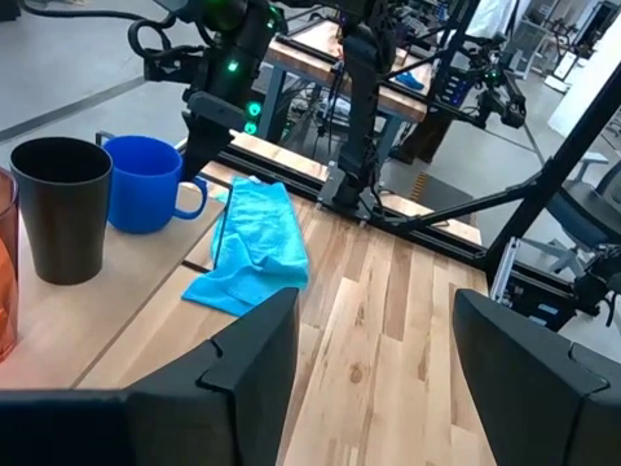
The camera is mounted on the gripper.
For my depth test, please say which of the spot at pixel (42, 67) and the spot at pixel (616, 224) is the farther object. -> the spot at pixel (42, 67)
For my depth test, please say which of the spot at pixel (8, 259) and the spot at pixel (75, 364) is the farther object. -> the spot at pixel (75, 364)
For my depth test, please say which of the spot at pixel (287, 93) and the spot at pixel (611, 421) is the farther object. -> the spot at pixel (287, 93)
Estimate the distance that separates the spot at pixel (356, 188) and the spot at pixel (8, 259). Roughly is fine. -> 70 cm
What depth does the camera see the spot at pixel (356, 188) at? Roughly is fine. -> 93 cm
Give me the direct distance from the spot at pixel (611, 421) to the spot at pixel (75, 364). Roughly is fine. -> 42 cm
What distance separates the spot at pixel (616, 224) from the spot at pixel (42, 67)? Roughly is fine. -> 388 cm
